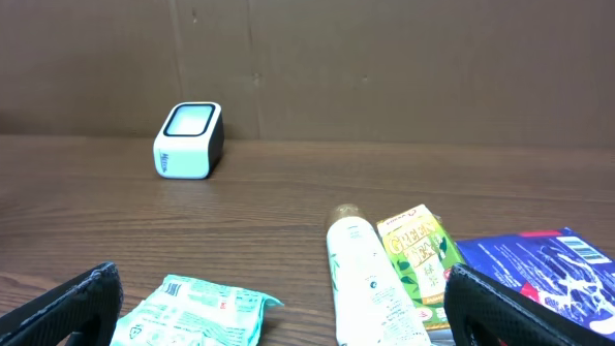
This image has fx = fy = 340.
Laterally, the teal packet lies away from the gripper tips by 0.067 m to the left.
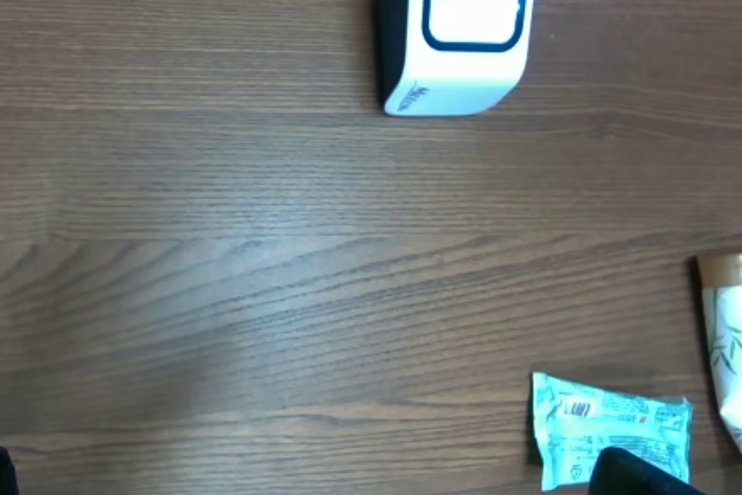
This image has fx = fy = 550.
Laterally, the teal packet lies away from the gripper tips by 0.224 m to the right.
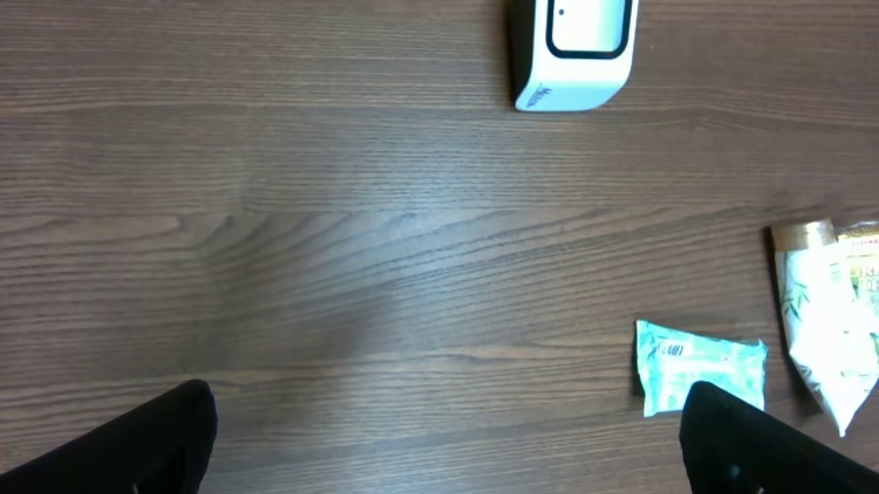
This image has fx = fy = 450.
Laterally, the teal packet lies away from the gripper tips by 0.221 m to the right.
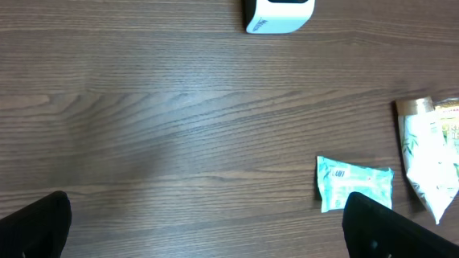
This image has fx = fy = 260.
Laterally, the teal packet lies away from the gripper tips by 0.221 m to the right.
